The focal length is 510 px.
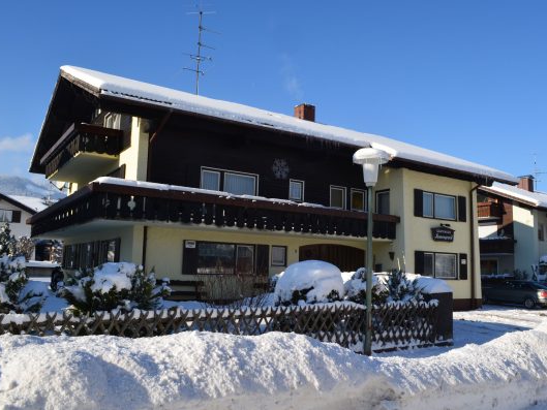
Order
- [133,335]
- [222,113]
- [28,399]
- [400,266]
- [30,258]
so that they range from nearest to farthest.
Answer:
[28,399] → [133,335] → [222,113] → [400,266] → [30,258]

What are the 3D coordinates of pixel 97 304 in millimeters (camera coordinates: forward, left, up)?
(8747, 3034, -1713)

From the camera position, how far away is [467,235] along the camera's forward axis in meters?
24.1

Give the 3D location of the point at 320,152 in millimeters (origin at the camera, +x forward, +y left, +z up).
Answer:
(21231, -1943, 2204)

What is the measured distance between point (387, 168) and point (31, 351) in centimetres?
1984

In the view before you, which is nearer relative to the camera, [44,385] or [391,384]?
[44,385]

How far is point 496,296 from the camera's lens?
2684 cm

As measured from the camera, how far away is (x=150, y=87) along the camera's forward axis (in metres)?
19.6

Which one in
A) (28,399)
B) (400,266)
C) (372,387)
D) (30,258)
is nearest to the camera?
(28,399)

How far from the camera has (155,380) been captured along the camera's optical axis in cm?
441

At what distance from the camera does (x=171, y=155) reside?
17.5 meters

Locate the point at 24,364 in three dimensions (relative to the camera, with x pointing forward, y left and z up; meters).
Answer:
(4.11, 2.02, -1.29)

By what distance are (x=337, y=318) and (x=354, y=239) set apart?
9.70 m

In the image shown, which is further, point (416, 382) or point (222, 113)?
point (222, 113)

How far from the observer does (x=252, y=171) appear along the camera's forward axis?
19.4 meters

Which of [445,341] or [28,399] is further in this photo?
[445,341]

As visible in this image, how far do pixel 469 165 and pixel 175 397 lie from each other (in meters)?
23.0

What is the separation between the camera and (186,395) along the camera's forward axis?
4374mm

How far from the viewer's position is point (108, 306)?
28.8ft

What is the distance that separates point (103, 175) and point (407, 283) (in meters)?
13.7

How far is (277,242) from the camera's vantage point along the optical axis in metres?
19.2

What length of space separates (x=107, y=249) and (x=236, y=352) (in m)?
14.7

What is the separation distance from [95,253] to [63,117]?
7.76 m
